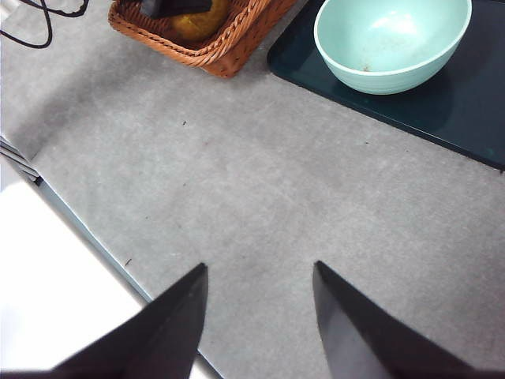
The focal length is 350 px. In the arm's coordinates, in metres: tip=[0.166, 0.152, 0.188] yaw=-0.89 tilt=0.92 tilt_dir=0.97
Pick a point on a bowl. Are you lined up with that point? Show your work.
Bowl: pixel (391, 39)
Spot straight below the gripper: (339, 332)
Gap right in the image ≈ 0.079 m
Gap up in the image ≈ 0.259 m
Image right, in the arm's axes = (cos(yaw), sin(yaw)) = (cos(-0.89), sin(-0.89)) = (0.629, -0.777)
Image up, in the arm's axes = (-sin(yaw), cos(yaw)) = (0.777, 0.629)
Move = gap right × image right + gap up × image up = 0.079 × (0.629, -0.777) + 0.259 × (0.777, 0.629) = (0.251, 0.102) m
Goal = tip + move = (0.166, 0.152) + (0.251, 0.102) = (0.417, 0.254) m
Length of the move = √(0.251² + 0.102²) = 0.271 m
Lined up (within 0.02 m)? 0.271 ≥ 0.02, so no
